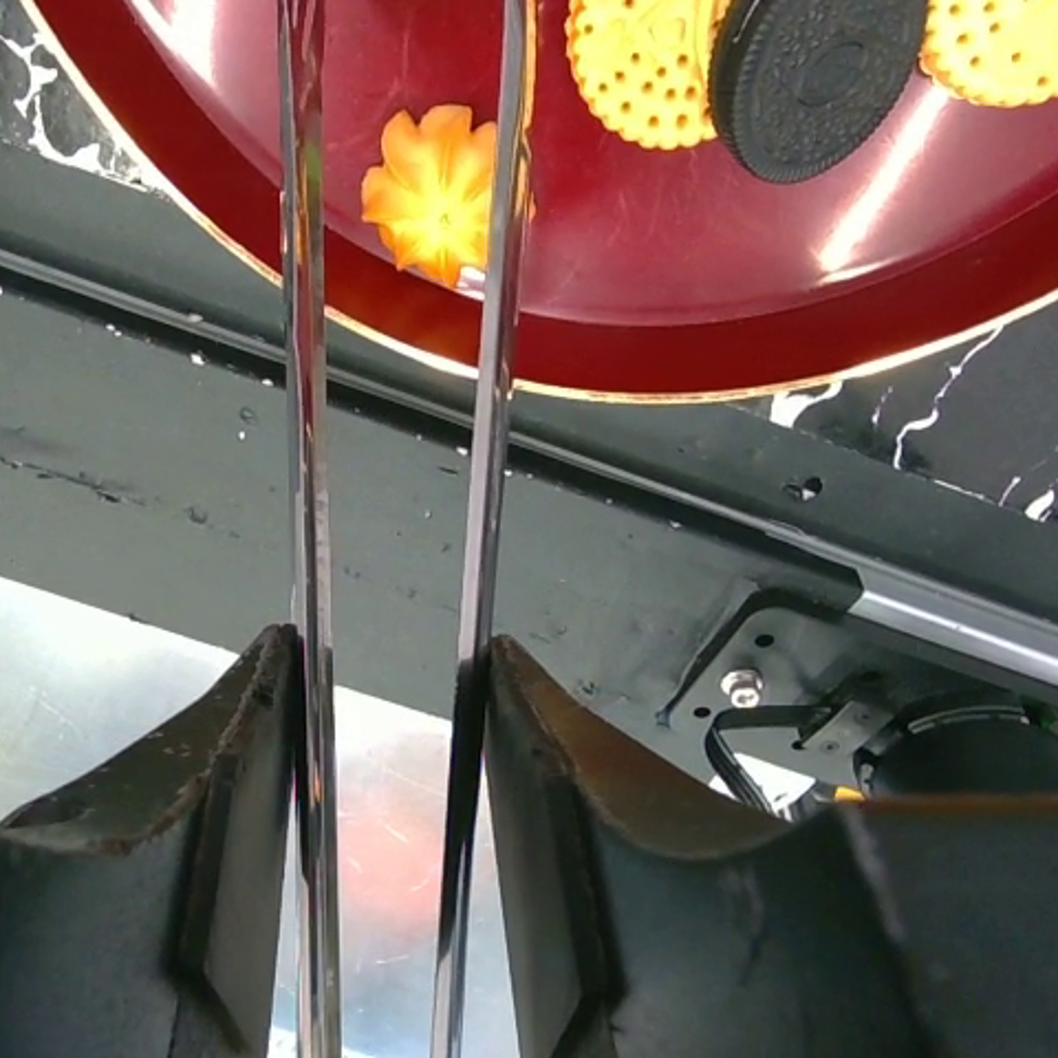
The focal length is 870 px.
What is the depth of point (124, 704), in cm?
36.6
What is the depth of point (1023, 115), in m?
0.19
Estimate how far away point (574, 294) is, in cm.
23.0
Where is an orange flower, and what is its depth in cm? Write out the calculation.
Location: (426, 199)
Endpoints: (420, 269), (433, 109)
Size in pixels = √((433 − 420)² + (269 − 109)²) = 161 px
True size ≈ 3.8 cm
Distance = focal length × true size ÷ size in pixels = 870 × 3.8 ÷ 161 = 20.5 cm
